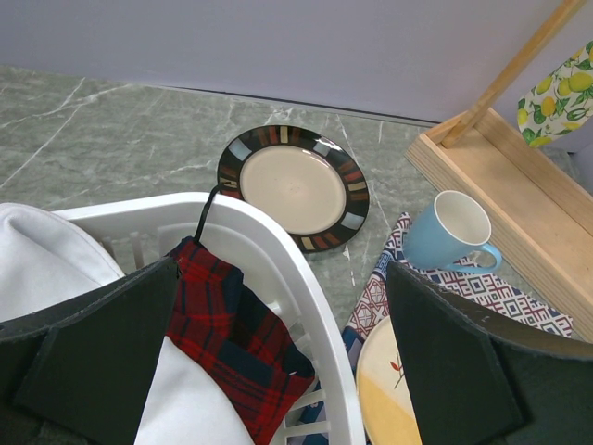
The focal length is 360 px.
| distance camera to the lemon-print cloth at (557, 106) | 17.3 inches |
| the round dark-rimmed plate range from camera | 21.7 inches |
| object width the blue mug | 3.8 inches |
